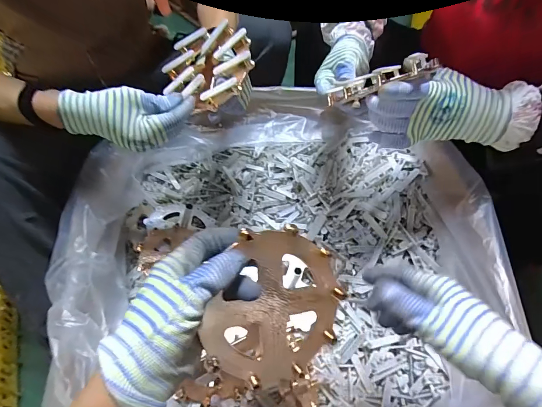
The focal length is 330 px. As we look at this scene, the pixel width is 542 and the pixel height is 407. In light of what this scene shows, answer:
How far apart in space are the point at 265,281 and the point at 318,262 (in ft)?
0.17

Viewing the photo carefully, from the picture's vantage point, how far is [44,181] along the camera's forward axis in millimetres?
523

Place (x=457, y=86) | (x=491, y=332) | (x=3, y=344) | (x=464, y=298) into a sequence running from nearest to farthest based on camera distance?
(x=491, y=332) → (x=464, y=298) → (x=457, y=86) → (x=3, y=344)

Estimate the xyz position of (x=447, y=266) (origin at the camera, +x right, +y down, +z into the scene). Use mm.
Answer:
(266, 95, 495)

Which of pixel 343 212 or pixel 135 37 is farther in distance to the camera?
pixel 135 37

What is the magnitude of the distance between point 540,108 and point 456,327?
11.36 inches

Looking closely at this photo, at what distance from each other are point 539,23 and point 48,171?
771 mm

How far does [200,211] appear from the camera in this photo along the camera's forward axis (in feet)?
2.24

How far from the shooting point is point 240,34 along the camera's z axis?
0.46 m

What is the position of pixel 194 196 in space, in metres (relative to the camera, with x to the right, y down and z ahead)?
(-0.163, -0.016, 0.701)

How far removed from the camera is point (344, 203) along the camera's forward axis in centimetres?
60.5

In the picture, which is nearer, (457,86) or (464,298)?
(464,298)

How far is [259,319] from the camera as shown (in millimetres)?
274

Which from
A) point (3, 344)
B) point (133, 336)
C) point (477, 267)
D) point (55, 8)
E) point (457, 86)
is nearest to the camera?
point (133, 336)

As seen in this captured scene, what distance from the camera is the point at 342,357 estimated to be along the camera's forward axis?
498 mm

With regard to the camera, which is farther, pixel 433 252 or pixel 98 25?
pixel 98 25

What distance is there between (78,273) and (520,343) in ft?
1.55

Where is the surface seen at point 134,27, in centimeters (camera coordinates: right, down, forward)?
(-30.9, -39.8, 74.0)

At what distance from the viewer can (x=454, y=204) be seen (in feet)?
1.65

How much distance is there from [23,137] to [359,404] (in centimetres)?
61.1

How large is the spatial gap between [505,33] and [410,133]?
10.04 inches

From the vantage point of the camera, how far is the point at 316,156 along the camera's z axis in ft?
2.20

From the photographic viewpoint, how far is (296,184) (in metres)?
0.66
